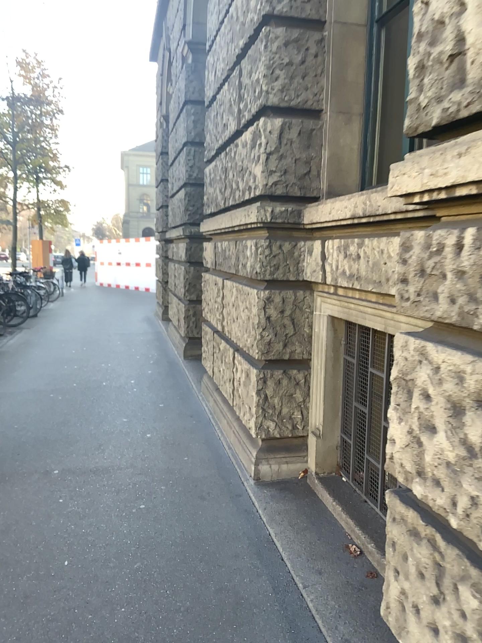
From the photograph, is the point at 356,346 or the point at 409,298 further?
the point at 356,346

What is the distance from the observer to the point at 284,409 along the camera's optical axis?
341cm

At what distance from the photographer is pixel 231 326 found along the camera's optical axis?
13.3 feet

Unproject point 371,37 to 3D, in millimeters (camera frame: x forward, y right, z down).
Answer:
(3158, 777, -1634)

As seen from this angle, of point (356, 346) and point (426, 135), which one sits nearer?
point (426, 135)

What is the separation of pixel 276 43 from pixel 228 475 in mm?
2793

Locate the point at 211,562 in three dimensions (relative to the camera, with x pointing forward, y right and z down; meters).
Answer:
(2.59, -0.14, 1.20)

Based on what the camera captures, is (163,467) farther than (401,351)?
Yes

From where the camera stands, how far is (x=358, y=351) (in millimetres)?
3059

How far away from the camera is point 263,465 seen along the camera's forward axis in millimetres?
3482

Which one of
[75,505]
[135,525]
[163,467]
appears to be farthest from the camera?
[163,467]

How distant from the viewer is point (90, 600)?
232 cm

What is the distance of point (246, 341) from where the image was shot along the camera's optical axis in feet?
12.2

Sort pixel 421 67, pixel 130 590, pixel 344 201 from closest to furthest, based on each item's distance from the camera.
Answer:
pixel 421 67 < pixel 130 590 < pixel 344 201

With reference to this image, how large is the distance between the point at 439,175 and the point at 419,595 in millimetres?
1160

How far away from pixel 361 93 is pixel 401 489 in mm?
2447

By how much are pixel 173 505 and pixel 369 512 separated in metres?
1.14

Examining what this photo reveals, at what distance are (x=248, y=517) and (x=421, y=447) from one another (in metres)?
1.77

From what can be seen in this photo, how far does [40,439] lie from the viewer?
14.1ft

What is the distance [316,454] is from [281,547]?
0.76 metres

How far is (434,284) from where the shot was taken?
4.76 feet

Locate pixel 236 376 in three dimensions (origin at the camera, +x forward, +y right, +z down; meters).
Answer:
(3.90, -0.03, 0.45)

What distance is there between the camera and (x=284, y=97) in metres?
3.27
